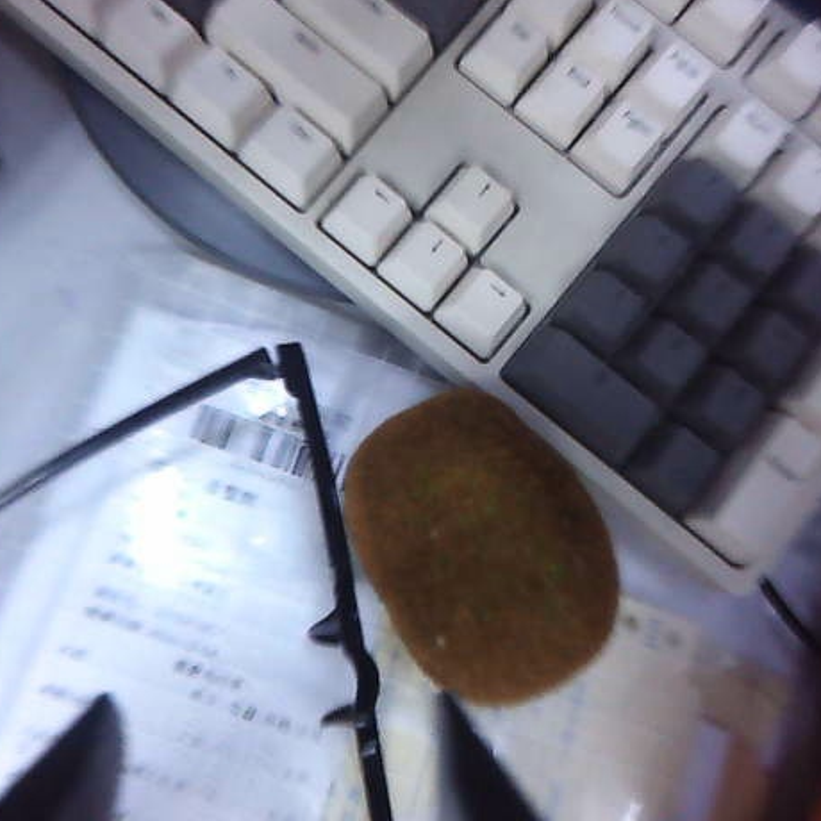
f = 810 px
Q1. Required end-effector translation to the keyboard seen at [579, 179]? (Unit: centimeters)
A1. 6 to the right, 2 up, 15 forward

